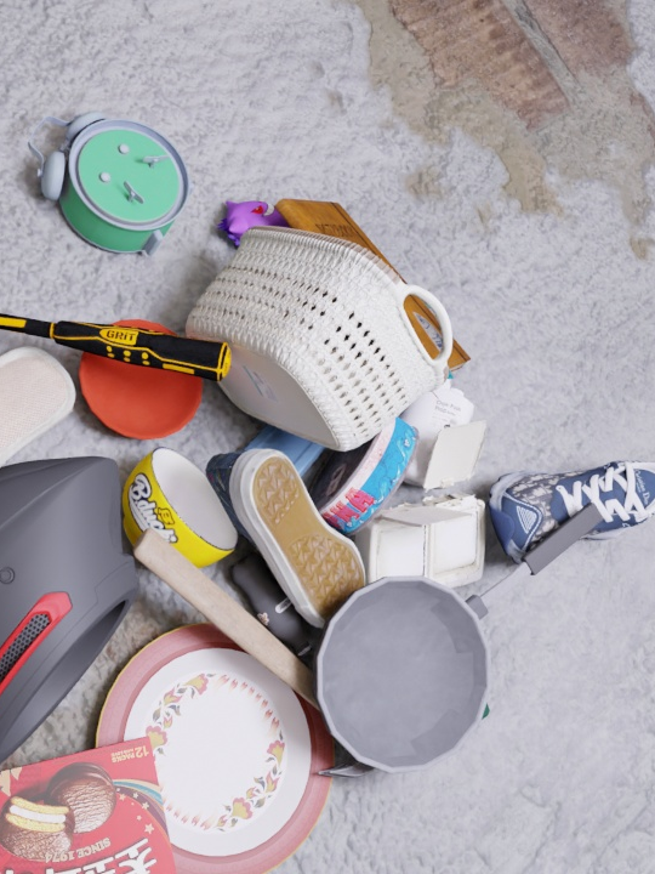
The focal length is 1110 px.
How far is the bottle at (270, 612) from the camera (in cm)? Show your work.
Opposite edges: (238, 559), (308, 656)
Physical size ≈ 11.5 cm
Apparent size = sqrt((308 - 238)^2 + (656 - 559)^2) = 120 px
Depth = focal length * physical size / apparent size = 1110 * 11.5 / 120 = 106.4 cm
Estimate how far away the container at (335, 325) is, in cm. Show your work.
Opposite edges: (242, 237), (445, 379)
Physical size ≈ 23.4 cm
Apparent size = sqrt((445 - 242)^2 + (379 - 237)^2) = 248 px
Depth = focal length * physical size / apparent size = 1110 * 23.4 / 248 = 104.7 cm
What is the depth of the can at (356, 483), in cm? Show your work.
Opposite edges: (408, 423), (324, 519)
Physical size ≈ 12.6 cm
Apparent size = sqrt((408 - 324)^2 + (519 - 423)^2) = 128 px
Depth = focal length * physical size / apparent size = 1110 * 12.6 / 128 = 109.3 cm
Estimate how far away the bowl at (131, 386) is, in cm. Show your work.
Opposite edges: (78, 380), (203, 380)
Physical size ≈ 12.1 cm
Apparent size = 203 - 78 = 125 px
Depth = focal length * physical size / apparent size = 1110 * 12.1 / 125 = 107.4 cm
